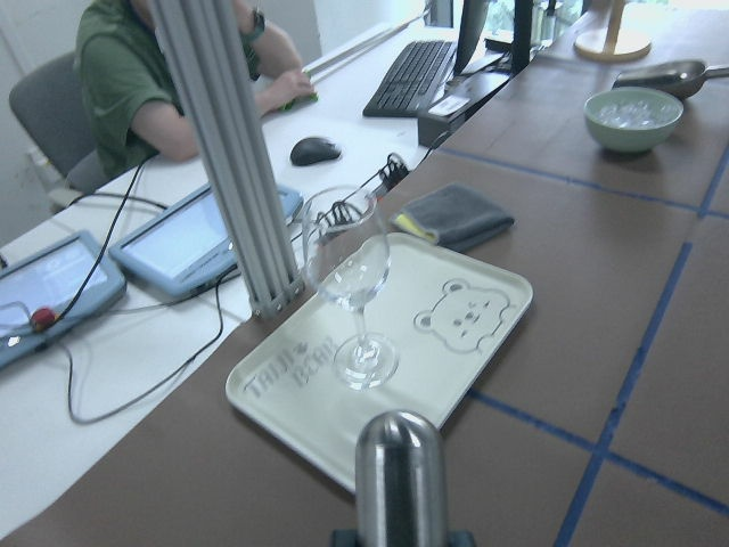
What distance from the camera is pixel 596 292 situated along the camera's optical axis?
1.972 ft

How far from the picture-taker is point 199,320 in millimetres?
742

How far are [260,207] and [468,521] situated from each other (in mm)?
358

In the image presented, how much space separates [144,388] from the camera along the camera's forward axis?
0.657 metres

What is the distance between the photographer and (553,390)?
511mm

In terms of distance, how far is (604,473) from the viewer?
444mm

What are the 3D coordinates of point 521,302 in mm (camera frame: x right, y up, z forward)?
(176, -29, 597)

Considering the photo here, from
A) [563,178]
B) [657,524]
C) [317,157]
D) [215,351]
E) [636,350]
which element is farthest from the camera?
[317,157]

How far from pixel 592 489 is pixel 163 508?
1.224ft

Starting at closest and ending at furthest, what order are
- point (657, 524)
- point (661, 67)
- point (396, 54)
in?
point (657, 524) < point (661, 67) < point (396, 54)

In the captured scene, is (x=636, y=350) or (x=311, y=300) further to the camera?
(x=311, y=300)

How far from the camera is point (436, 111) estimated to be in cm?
106.5

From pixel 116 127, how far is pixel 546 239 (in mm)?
903

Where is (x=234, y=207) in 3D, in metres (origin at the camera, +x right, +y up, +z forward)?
(-0.134, 0.070, 0.541)

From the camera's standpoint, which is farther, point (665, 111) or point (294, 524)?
point (665, 111)

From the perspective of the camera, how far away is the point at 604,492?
0.431m

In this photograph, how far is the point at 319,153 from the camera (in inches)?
42.22

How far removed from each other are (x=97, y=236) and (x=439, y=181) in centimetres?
61.5

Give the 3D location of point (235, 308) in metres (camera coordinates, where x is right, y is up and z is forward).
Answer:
(-0.183, -0.044, 0.746)

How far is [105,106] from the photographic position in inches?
43.50

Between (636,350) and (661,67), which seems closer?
(636,350)

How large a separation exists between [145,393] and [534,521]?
0.466 m

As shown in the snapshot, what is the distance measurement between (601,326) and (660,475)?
168 mm
